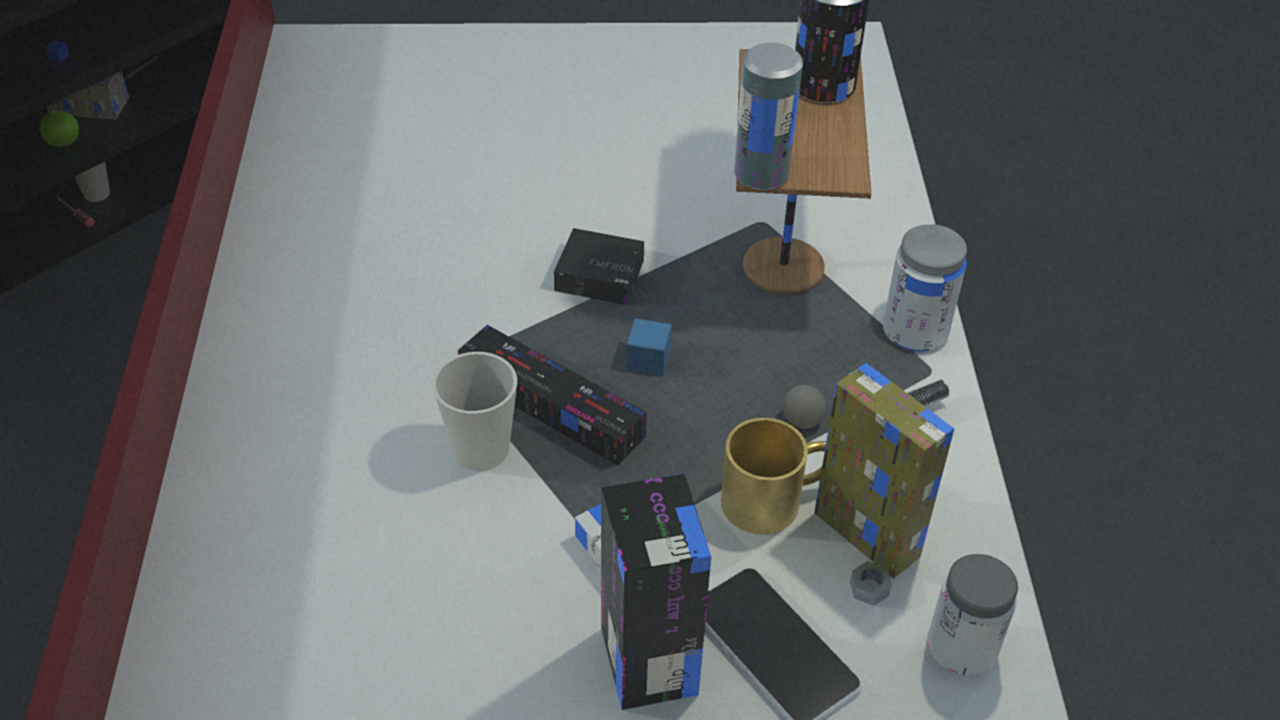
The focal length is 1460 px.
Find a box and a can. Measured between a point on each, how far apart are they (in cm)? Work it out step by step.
Box: at (881, 468), depth ≈ 124.7 cm
Can: at (767, 115), depth ≈ 130.6 cm
Gap in the image plane ≈ 32.5 cm
Depth gap = 130.6 - 124.7 = 5.9 cm
Total distance = sqrt(gap in the image plane^2 + depth gap^2) = sqrt(32.5^2 + 5.9^2) = 33.0 cm
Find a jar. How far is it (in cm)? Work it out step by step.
Location: (972, 614)
Opposite edges: (937, 602), (1008, 626)
Apparent size = sqrt((1008 - 937)^2 + (626 - 602)^2) = 75 px
Physical size ≈ 6.0 cm
Depth = focal length * physical size / apparent size = 1460 * 6.0 / 75 = 116.8 cm
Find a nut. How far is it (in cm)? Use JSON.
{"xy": [874, 575], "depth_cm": 131.0}
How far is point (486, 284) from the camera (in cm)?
157.5
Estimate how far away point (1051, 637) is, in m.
2.109
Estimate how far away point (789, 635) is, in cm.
126.4
